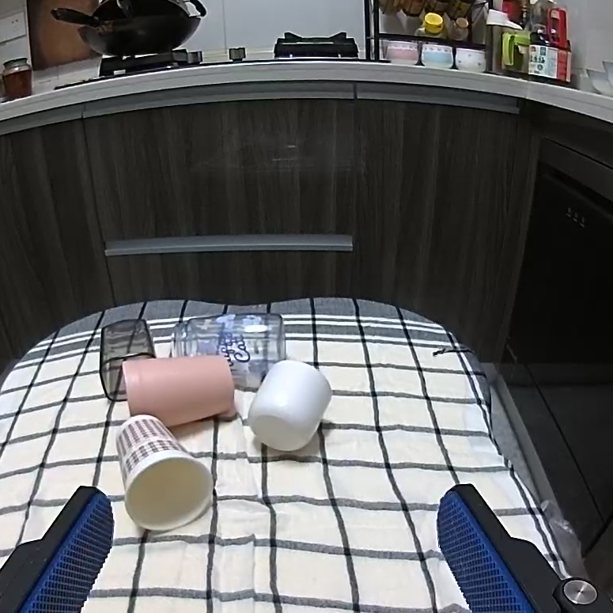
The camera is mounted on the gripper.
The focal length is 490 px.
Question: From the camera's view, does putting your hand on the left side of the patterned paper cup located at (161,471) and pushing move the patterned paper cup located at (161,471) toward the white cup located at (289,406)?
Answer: yes

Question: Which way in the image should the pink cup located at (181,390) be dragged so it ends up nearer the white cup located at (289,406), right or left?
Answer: right

